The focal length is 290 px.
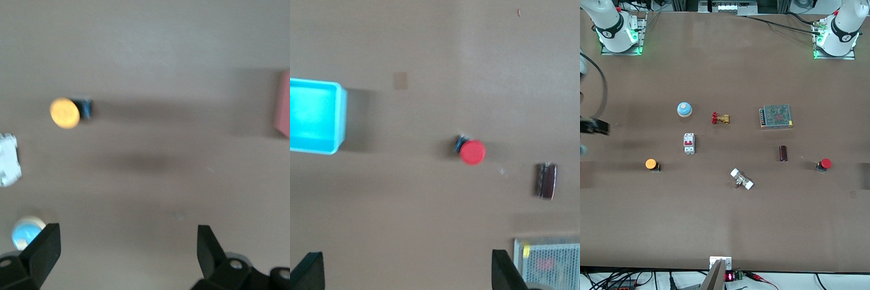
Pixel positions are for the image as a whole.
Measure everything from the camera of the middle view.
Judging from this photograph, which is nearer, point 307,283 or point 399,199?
point 307,283

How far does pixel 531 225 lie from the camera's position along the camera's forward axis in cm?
54.5

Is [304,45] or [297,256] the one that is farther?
[297,256]

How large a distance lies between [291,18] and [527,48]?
1.309ft

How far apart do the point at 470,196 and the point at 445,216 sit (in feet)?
0.193

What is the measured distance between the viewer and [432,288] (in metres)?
0.553

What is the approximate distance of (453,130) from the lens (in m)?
0.508

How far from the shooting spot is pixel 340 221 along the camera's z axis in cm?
52.0

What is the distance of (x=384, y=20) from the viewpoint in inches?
18.58

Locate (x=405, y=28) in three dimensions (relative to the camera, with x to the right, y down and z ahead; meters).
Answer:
(-0.049, -0.195, 0.476)

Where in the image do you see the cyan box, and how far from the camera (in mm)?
(338,121), 441 mm

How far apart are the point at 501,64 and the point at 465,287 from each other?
428 millimetres

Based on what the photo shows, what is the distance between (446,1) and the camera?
1.553 ft

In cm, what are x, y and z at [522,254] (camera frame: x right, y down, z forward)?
(16.0, 20.2, 52.1)

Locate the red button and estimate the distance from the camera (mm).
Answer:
(470,153), 438 mm

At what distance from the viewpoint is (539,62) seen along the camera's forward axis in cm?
49.9

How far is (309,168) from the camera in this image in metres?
0.502

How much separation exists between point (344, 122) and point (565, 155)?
0.402 metres

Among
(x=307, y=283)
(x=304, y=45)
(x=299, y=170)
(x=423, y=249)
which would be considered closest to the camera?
(x=307, y=283)
